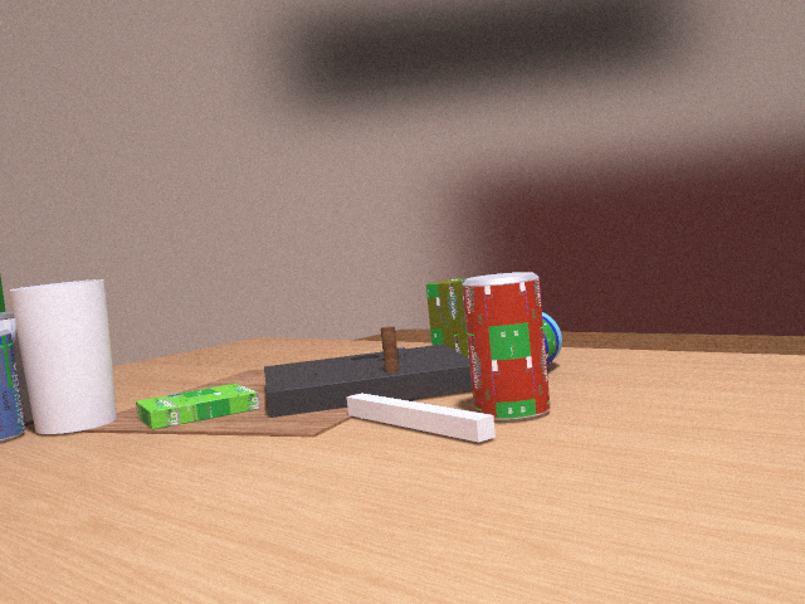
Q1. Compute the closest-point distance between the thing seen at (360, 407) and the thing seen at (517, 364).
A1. 35 millimeters

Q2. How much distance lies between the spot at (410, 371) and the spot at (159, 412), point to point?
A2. 247 millimeters

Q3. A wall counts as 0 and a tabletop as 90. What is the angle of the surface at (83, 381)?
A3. 2°

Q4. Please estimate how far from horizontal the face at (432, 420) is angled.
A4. 90°

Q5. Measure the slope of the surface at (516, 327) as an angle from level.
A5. 90°

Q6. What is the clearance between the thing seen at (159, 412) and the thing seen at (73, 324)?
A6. 23 millimeters

